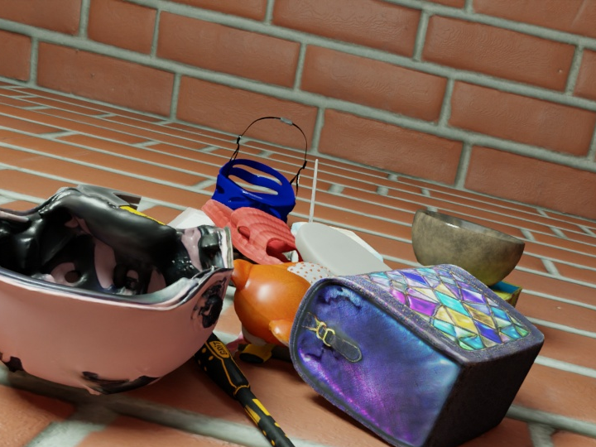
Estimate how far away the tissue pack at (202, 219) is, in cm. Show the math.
Edge pixels: (173, 218), (295, 252)
Physical span ~ 19.4 cm
Span in the image = sqrt((295 - 173)**2 + (252 - 218)**2) = 127 px
Focal length ~ 760 px
Distance = focal length * physical span / span in the image = 760 * 19.4 / 127 = 116.1 cm
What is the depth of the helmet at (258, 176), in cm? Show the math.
Edge pixels: (280, 117), (253, 208)
Physical span ~ 17.3 cm
Span in the image = sqrt((280 - 253)**2 + (208 - 117)**2) = 95 px
Distance = focal length * physical span / span in the image = 760 * 17.3 / 95 = 138.4 cm
